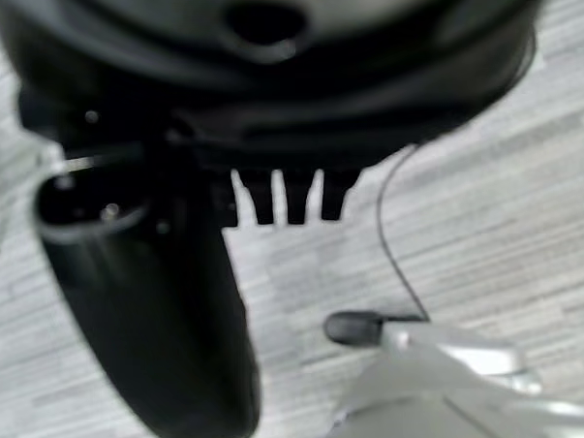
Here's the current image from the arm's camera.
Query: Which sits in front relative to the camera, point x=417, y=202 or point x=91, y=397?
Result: It looks like point x=417, y=202 is nearer.
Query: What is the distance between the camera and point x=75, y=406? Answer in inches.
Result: Depth: 30.5 inches.
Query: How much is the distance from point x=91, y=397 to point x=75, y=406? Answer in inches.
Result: Roughly 2.9 inches.
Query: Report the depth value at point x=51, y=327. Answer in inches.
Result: Close to 32.8 inches.
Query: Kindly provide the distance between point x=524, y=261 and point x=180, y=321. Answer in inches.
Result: Estimated: 26.6 inches.
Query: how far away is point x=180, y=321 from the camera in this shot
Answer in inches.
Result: The camera is 2.3 inches from point x=180, y=321.
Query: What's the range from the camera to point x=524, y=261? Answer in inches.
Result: Close to 21.6 inches.
